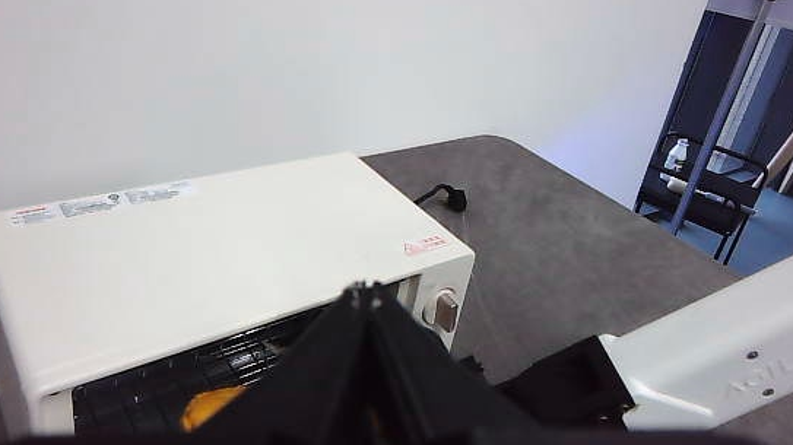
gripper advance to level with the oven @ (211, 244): 36.4 centimeters
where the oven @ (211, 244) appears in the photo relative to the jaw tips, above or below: above
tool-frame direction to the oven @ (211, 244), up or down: down
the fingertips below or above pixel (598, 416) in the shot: above
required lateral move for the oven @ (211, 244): left
